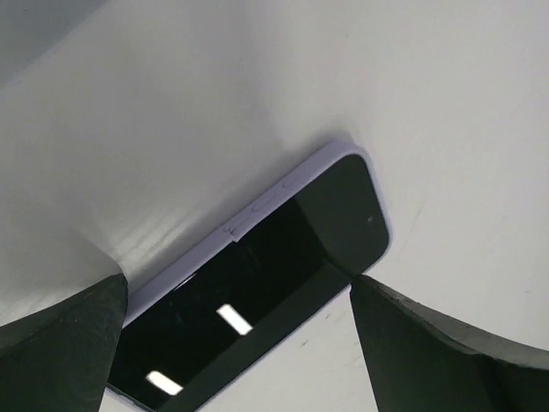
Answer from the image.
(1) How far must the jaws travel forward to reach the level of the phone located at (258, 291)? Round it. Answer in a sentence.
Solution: The remaining forward travel before the fingers are even with the phone located at (258, 291) is 1 cm.
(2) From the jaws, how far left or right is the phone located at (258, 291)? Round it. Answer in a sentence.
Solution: Centering the tool tip on the phone located at (258, 291) calls for a sideways translation of 1 cm to the right.
